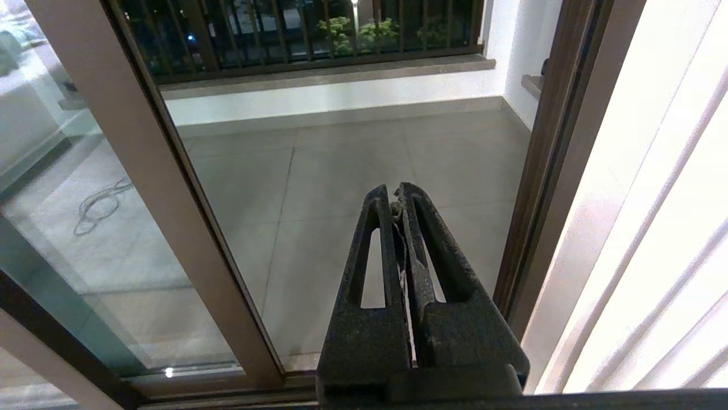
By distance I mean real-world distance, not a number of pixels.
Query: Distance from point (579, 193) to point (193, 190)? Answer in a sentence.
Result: I'd say 556 millimeters.
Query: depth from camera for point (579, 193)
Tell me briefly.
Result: 462 millimeters, roughly.
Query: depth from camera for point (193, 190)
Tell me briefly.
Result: Approximately 571 millimeters.
